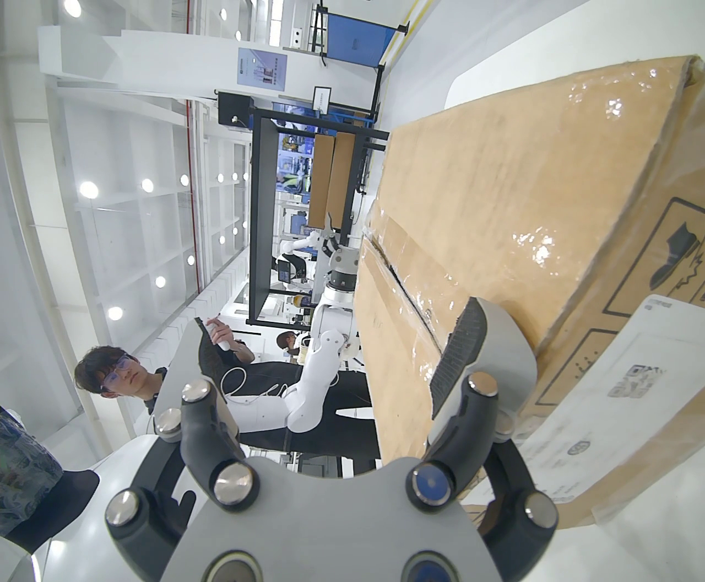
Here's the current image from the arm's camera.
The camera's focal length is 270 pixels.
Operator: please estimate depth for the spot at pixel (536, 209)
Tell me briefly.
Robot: Close to 84mm.
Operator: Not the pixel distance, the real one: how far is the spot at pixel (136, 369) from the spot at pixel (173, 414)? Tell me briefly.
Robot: Just about 1270mm.
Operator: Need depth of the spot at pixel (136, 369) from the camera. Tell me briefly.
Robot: Roughly 1020mm from the viewpoint.
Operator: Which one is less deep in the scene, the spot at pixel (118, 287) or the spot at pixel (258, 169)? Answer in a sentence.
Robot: I'd say the spot at pixel (258, 169).
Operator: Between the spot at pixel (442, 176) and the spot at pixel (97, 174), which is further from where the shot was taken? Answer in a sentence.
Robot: The spot at pixel (97, 174) is deeper.
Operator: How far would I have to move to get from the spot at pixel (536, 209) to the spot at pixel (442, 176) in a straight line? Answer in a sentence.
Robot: It's about 80mm.
